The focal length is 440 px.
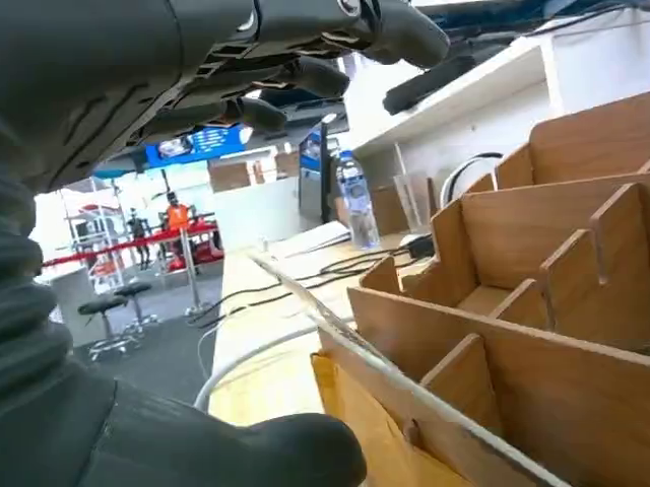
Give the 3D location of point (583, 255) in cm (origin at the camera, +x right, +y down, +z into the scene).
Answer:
(8.3, 0.4, 13.5)

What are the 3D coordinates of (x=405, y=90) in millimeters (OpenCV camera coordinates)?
(137, -258, 734)

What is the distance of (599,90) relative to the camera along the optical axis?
0.436m

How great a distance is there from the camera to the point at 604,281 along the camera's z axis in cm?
14.0

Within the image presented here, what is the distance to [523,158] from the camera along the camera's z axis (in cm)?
24.2

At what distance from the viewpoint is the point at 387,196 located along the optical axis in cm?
105.4

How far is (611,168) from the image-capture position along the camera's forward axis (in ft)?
0.681

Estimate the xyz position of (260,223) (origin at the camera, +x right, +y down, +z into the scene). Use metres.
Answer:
(-0.221, -0.068, 1.540)

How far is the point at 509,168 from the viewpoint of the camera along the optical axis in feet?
0.784

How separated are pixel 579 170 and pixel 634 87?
317mm

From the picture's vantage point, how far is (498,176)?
0.237 meters

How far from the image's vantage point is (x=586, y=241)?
0.136 meters

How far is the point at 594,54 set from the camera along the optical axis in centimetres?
43.1
